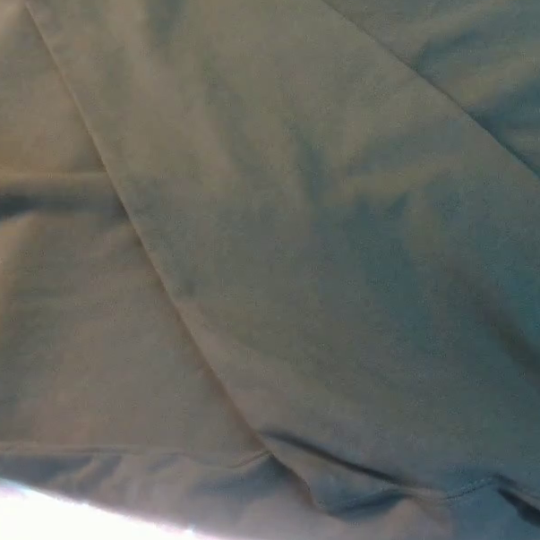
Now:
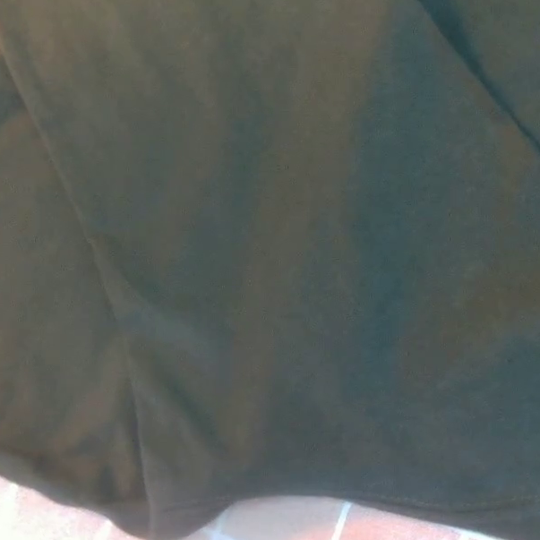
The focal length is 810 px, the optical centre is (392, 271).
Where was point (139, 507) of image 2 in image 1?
out of view
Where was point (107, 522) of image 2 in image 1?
out of view
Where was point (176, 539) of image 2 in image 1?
out of view
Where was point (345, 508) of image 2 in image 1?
out of view
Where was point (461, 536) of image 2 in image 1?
out of view
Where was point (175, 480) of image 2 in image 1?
out of view
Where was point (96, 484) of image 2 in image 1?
out of view
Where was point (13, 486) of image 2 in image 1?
out of view
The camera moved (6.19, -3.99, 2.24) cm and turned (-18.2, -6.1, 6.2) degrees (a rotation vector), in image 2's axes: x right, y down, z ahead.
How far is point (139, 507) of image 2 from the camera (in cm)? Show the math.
In image 1: out of view, so can't triangulate
Depth ≈ 34.1 cm
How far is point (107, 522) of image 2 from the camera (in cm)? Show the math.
In image 1: out of view, so can't triangulate
Depth ≈ 34.6 cm
